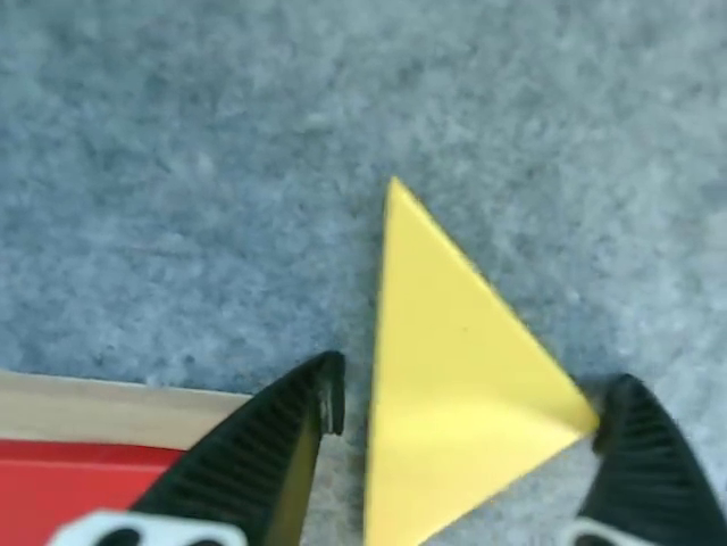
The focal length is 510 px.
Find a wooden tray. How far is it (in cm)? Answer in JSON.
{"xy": [102, 399], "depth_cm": 11.4}
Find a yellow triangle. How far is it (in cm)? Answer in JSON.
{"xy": [450, 341], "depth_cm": 10.6}
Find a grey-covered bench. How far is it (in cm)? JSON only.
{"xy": [169, 137], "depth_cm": 10.2}
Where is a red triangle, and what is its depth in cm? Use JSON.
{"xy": [56, 484], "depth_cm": 11.9}
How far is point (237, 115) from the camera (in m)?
0.101
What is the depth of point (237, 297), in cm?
11.3
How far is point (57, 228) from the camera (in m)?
0.109
